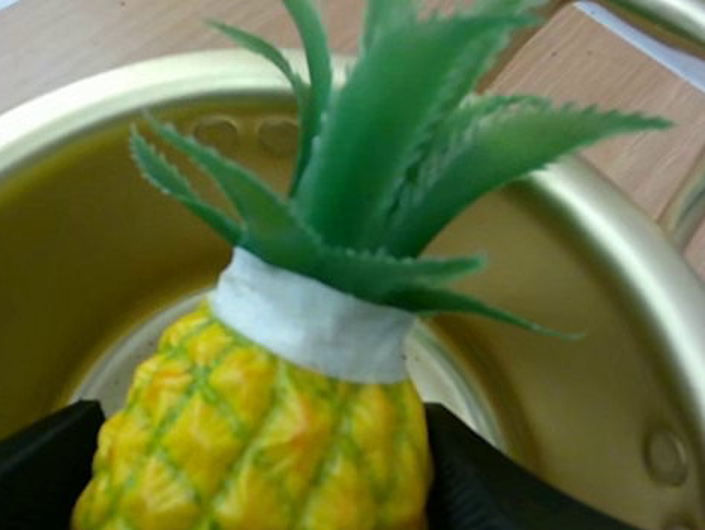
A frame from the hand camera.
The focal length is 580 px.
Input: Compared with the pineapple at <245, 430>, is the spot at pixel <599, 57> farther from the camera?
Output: yes
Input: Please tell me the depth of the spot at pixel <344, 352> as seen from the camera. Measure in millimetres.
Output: Approximately 86 millimetres.
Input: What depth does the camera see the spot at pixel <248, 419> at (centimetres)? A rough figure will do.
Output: Estimated at 8 centimetres.
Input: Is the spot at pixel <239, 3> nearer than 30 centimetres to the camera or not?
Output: yes
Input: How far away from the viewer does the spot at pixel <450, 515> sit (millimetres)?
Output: Looks like 90 millimetres.
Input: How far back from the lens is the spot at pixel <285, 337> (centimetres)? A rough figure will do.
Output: The camera is 9 centimetres from the spot at pixel <285, 337>.
